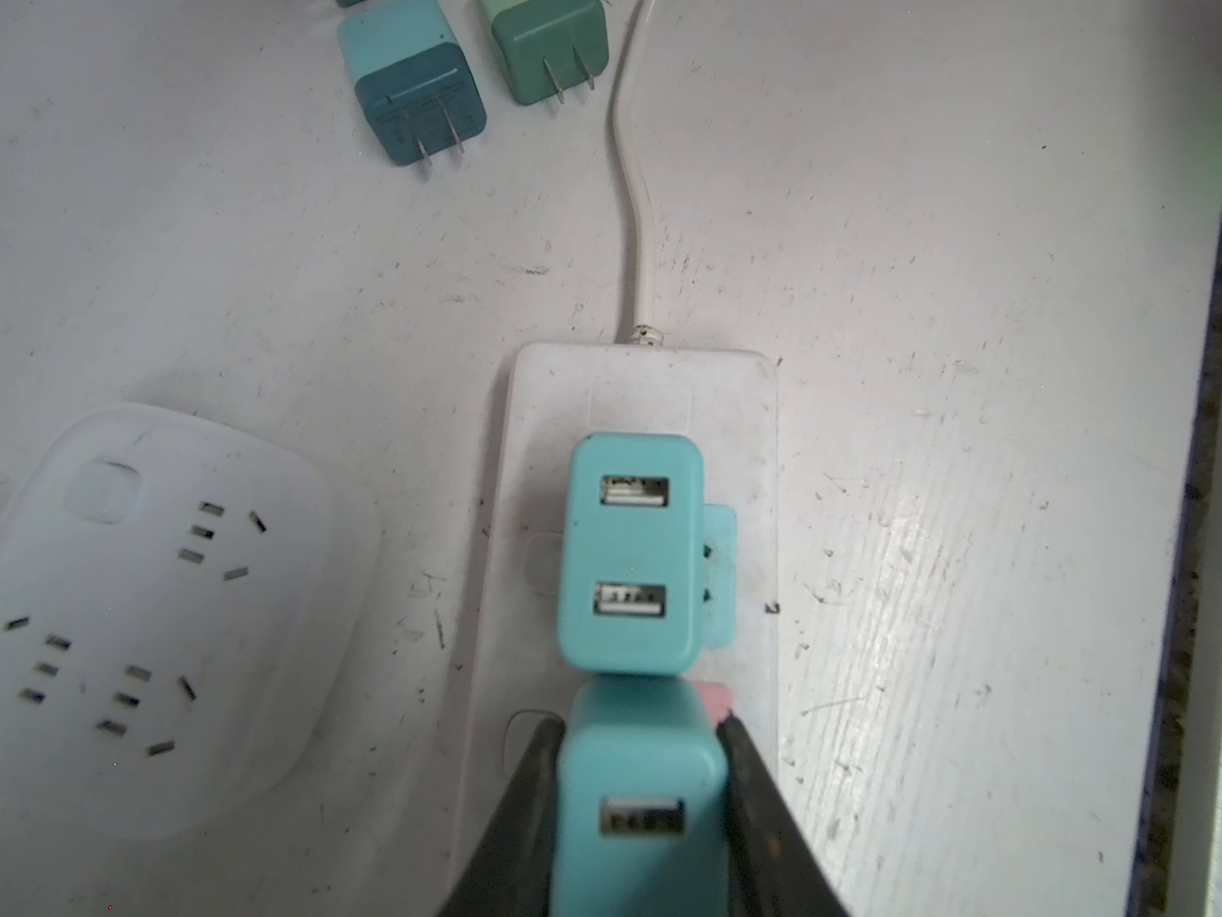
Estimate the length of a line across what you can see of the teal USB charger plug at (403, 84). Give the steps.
Physical span ≈ 4.0 cm
Edges: (360, 102), (466, 60)
Span in the image = sqrt((466 - 360)^2 + (102 - 60)^2) = 114 px
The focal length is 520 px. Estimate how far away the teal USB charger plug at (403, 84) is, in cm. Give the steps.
Distance = focal length * physical span / span in the image = 520 * 4.0 / 114 = 18.2 cm
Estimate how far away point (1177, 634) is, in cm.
15.6
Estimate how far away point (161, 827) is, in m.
0.13
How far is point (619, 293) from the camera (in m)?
0.19
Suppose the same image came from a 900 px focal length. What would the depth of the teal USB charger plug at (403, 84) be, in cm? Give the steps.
Distance = focal length * physical span / span in the image = 900 * 4.0 / 114 = 31.6 cm
